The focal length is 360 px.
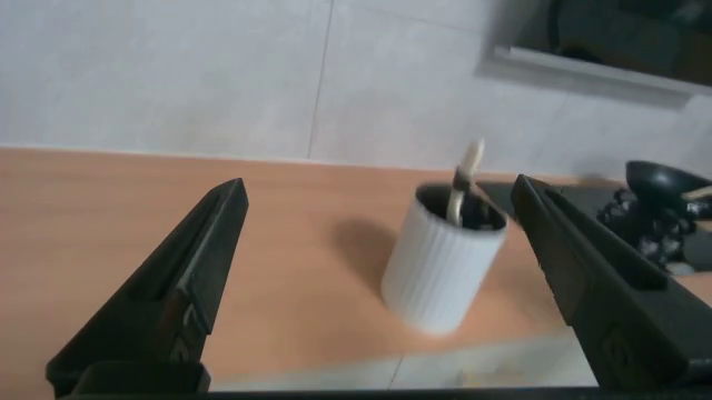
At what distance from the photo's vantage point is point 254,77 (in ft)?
2.745

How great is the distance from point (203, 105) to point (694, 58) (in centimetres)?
130.3

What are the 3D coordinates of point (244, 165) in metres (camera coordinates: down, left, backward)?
(-0.096, 0.265, -0.869)

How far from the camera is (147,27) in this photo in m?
0.724

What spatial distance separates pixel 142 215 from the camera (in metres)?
0.643

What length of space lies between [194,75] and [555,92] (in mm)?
1031

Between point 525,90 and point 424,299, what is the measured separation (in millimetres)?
821

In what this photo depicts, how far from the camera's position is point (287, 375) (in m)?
0.469

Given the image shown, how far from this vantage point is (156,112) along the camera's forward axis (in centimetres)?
82.4

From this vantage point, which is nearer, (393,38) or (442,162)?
(393,38)

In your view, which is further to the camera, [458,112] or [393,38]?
[458,112]

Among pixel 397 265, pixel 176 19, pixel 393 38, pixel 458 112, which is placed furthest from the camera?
pixel 458 112

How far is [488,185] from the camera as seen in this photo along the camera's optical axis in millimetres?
1110

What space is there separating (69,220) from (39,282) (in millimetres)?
138

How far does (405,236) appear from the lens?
51.8cm

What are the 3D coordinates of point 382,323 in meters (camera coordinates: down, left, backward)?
(0.185, -0.043, -0.561)

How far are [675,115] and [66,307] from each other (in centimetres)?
186.4

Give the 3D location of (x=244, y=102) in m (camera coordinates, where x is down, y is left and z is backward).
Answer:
(-0.245, 0.264, -0.864)

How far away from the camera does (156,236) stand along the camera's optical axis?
23.87 inches

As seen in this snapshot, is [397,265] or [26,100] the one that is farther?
[26,100]

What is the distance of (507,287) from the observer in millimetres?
713

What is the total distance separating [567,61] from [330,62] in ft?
1.998

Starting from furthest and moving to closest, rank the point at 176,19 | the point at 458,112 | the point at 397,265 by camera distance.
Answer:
1. the point at 458,112
2. the point at 176,19
3. the point at 397,265
